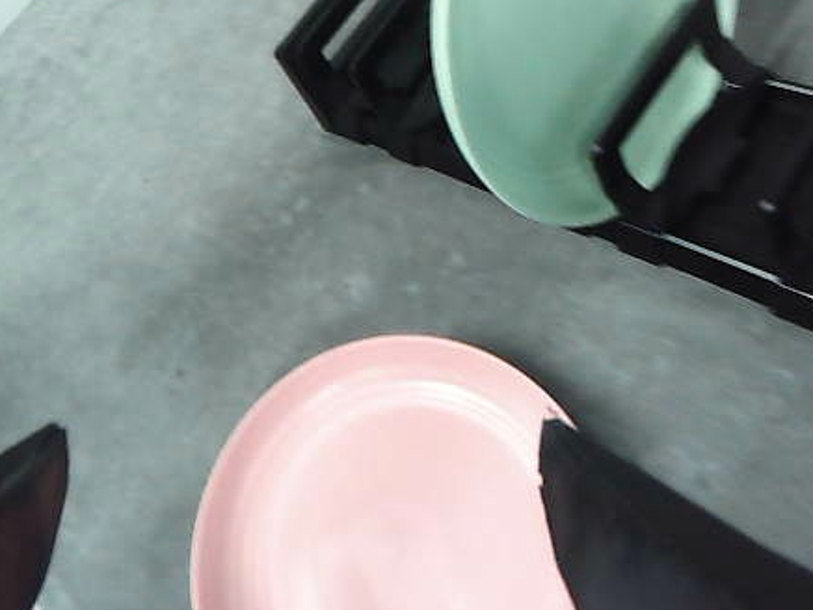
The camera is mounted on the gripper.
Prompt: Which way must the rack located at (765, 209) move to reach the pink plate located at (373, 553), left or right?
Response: Left.

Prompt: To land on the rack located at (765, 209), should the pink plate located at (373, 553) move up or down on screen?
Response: Up.

